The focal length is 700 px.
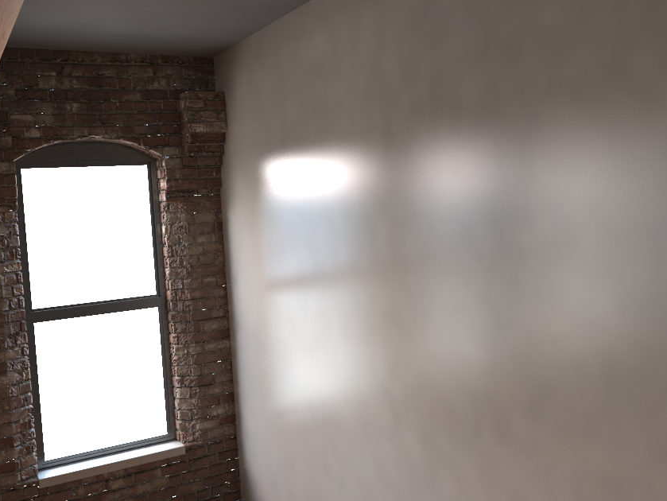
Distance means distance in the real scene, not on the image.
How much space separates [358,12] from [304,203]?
3.62ft

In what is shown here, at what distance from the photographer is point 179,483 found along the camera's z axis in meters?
4.97

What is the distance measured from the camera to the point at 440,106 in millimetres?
2819

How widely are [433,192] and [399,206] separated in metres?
0.26

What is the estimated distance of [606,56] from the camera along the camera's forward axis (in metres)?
2.11

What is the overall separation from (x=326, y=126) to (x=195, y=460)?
2700 millimetres

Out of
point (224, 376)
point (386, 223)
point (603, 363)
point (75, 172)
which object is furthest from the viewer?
point (224, 376)

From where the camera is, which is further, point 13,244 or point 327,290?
point 13,244

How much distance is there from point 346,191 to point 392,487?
1.45m

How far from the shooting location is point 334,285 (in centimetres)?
370

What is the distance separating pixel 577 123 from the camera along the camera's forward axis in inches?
87.9

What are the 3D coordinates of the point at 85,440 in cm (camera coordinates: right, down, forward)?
(-168, 128, 480)

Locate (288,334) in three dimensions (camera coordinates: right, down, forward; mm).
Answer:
(-267, 503, 4243)

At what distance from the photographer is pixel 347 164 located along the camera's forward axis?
3.49 metres

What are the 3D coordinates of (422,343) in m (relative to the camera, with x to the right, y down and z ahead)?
(0.39, 0.40, 3.07)

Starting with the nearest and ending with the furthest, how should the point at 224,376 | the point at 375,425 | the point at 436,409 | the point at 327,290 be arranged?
the point at 436,409 → the point at 375,425 → the point at 327,290 → the point at 224,376

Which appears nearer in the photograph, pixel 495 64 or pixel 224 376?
pixel 495 64

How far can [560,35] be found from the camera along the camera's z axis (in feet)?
7.42

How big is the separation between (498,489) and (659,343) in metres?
0.99

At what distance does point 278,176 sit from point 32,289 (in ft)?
6.04

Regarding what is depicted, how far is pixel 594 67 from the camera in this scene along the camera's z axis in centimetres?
216

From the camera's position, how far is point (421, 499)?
3181 mm

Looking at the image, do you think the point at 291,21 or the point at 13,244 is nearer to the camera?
the point at 291,21
